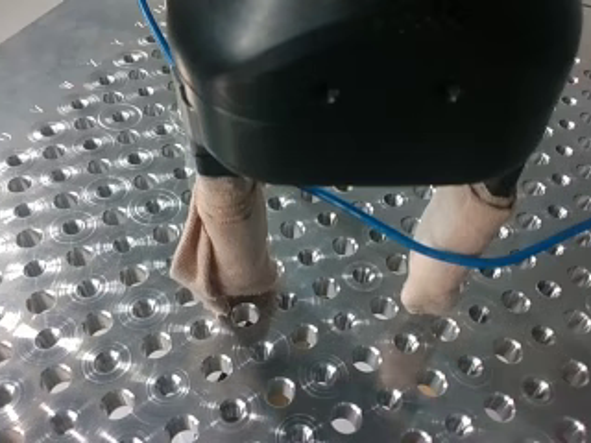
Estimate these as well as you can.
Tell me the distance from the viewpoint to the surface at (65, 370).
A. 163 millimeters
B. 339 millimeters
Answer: A
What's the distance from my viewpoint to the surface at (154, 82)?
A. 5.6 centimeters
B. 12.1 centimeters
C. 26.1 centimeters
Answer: C
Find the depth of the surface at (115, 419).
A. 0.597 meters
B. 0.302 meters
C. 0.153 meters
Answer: C
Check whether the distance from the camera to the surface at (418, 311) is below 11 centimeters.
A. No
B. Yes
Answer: A
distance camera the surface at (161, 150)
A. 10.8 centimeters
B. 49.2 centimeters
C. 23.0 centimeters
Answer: C
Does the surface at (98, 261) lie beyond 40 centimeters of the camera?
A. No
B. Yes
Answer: A
